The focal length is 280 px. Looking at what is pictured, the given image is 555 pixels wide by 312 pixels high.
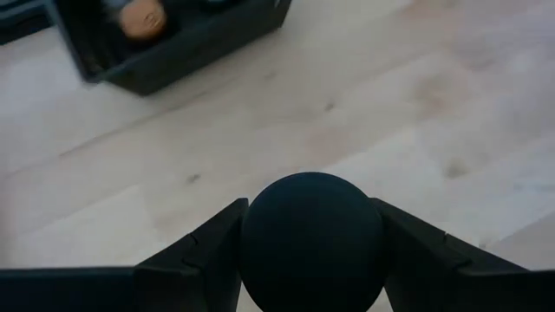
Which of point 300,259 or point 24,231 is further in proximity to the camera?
point 24,231

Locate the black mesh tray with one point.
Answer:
(173, 44)

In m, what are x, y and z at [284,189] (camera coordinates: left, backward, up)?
(-0.001, -0.088, -0.009)

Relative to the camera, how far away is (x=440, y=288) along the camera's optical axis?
6.3cm

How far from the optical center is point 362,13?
0.235m

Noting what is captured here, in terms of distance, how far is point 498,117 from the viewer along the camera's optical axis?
208 millimetres

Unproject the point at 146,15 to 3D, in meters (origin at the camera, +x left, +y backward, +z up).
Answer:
(0.101, -0.211, 0.109)

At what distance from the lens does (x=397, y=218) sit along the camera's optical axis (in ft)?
0.280

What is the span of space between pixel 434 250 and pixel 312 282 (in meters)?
0.033

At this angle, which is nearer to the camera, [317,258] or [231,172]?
[317,258]

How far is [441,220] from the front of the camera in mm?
190

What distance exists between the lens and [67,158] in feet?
0.683

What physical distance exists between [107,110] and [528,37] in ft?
1.118

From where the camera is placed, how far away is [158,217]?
0.641 ft

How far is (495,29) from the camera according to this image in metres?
0.228

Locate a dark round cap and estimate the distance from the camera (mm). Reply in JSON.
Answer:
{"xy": [311, 239], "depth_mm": 82}

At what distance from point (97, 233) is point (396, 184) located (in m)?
0.212

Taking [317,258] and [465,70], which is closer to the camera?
[317,258]

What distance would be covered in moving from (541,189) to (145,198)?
27.8 cm
